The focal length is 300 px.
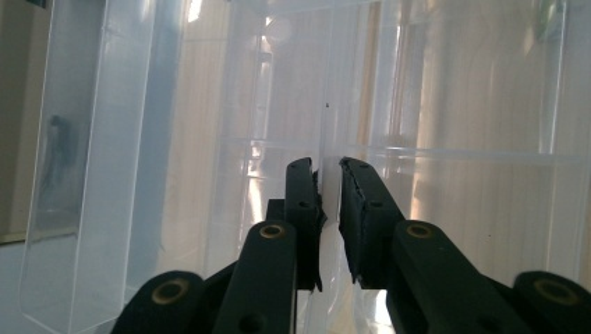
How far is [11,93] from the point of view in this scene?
39.01 inches

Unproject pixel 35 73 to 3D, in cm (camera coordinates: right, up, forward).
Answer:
(-90.6, 32.5, 104.3)

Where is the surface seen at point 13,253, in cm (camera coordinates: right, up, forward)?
(-92.8, -28.8, 98.7)

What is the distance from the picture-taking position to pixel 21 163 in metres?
1.016

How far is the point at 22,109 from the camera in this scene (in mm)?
1016

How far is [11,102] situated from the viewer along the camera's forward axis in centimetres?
99.2

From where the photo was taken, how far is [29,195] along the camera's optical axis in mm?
1063

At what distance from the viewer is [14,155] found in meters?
1.001

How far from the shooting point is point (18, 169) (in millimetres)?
1012

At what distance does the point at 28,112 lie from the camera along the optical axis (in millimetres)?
1029

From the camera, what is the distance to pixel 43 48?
1.063 metres
